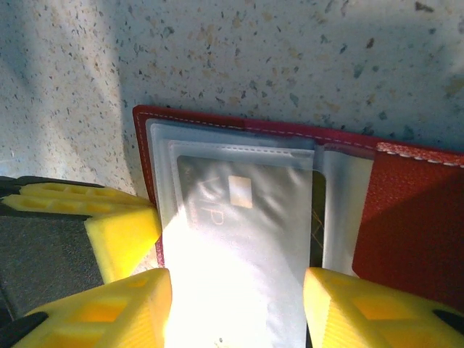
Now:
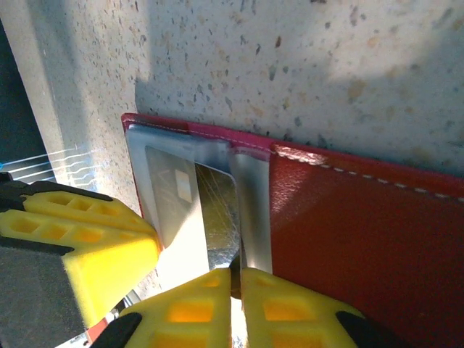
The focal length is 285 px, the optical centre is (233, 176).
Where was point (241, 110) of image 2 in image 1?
[310, 106]
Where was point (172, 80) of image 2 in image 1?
[211, 75]
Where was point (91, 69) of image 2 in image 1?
[64, 61]
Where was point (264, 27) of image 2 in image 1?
[354, 28]
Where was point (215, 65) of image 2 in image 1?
[281, 62]
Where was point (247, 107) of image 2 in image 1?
[319, 103]
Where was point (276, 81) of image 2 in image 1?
[362, 79]
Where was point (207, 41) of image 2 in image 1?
[273, 38]
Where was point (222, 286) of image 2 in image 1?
moved
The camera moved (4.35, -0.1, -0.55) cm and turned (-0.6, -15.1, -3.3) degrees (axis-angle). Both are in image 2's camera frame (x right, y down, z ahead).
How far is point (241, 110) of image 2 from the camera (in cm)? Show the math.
Match in image 1: (310, 106)
Lens distortion: small
Corrected for the turn = (310, 106) rotated by (0.6, 15.1, 3.3) degrees = (404, 102)
Shift in x = 404 − 241 = 163 px
Pixels from centre = 404 − 233 = 171 px
Depth = (focal length × move right − pixels from centre × move ahead) / shift = (285 × 4.35 − 171 × (-0.55)) / 163 = (1239.75 − (-94.05)) / 163 = 1333.8 / 163 = 8.2 cm
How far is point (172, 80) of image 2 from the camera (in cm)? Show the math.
Match in image 1: (211, 75)
Lens distortion: small
Corrected for the turn = (211, 75) rotated by (0.6, 15.1, 3.3) degrees = (293, 71)
Shift in x = 293 − 172 = 121 px
Pixels from centre = 293 − 233 = 60 px
Depth = (focal length × move right − pixels from centre × move ahead) / shift = (285 × 4.35 − 60 × (-0.55)) / 121 = (1239.75 − (-33)) / 121 = 1272.75 / 121 = 10.5 cm
